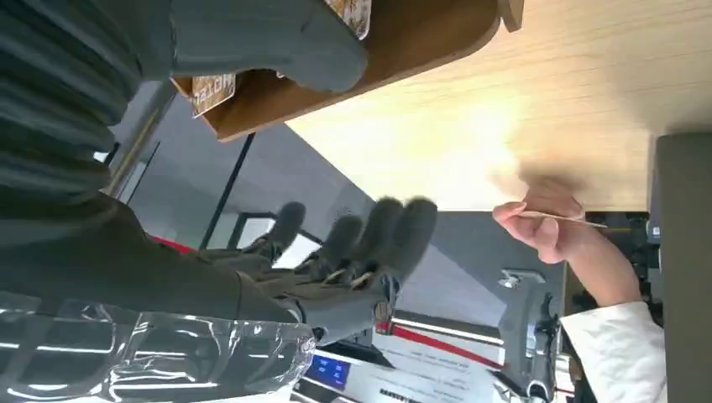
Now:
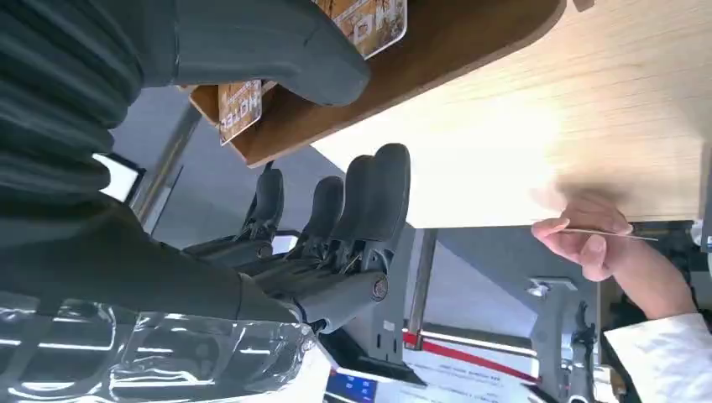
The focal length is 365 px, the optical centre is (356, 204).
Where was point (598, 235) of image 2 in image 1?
[551, 218]
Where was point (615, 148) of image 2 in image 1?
[572, 137]
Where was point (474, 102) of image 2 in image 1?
[441, 83]
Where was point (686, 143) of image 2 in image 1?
[637, 135]
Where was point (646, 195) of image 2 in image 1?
[600, 184]
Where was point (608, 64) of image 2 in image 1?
[564, 52]
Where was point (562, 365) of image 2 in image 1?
[526, 354]
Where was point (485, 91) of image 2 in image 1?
[451, 73]
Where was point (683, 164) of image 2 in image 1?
[633, 156]
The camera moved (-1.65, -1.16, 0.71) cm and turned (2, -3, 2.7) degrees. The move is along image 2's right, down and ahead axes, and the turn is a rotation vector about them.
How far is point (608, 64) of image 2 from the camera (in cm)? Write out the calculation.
Same point in image 1: (564, 52)
Lens distortion: small
Without the rotation = (564, 52) rotated by (-2, 3, -2.7) degrees = (579, 52)
Shift in x = 579 - 608 = -29 px
Pixels from centre = 579 - 356 = 223 px
Depth = (focal length * move right - pixels from centre * move ahead) / shift = (365 * (-1.65) - 223 * 0.71) / (-29) = (-602.25 - 158.33) / (-29) = -760.58 / (-29) = 26.2 cm
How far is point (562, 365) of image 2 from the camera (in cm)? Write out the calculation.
Same point in image 1: (526, 354)
Lens distortion: small
Without the rotation = (526, 354) rotated by (-2, 3, -2.7) degrees = (560, 364)
Shift in x = 560 - 562 = -2 px, too small to triangulate
Depth ≈ 284.3 cm
